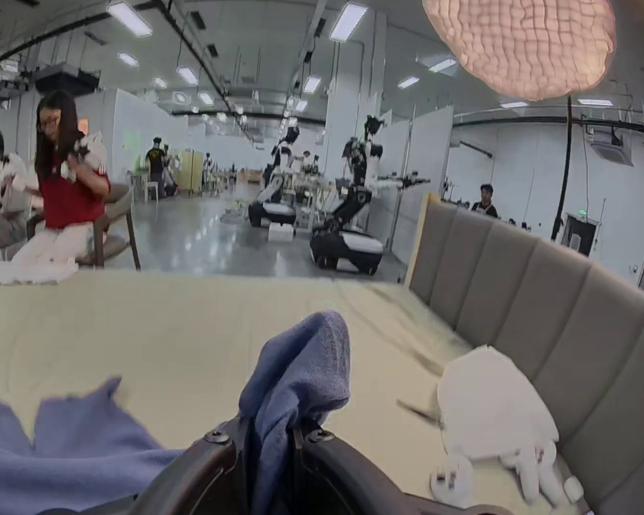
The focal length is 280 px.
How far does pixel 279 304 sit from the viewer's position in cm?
75.2

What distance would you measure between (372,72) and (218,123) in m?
4.008

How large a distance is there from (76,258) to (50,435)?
3.332ft

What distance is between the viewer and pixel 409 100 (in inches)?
256.77

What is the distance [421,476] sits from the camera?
1.002ft

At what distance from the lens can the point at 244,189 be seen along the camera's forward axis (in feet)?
21.641

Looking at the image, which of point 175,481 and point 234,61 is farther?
point 234,61

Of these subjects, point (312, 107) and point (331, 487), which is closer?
point (331, 487)

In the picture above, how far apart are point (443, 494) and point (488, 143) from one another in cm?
867.2

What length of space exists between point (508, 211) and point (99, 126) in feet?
33.222

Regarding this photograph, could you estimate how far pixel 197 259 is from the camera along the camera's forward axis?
8.231 feet

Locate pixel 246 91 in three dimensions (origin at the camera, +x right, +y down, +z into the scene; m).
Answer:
(-1.818, -4.573, 6.508)

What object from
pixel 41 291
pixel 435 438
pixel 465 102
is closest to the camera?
pixel 435 438

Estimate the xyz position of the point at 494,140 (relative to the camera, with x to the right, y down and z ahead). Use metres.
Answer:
(4.820, -3.341, 6.434)

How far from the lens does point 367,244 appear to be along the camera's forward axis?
100.84 inches

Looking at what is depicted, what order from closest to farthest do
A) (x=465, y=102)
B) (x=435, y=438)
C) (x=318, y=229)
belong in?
(x=435, y=438), (x=318, y=229), (x=465, y=102)

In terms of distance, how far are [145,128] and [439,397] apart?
791.6cm

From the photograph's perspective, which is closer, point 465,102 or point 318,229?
point 318,229

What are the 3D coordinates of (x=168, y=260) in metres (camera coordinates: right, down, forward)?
(-1.483, -0.011, 2.410)

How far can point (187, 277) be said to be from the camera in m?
0.829

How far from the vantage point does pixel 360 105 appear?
5342 mm

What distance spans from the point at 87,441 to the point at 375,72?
262.19 inches

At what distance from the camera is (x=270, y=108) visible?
6.770 m
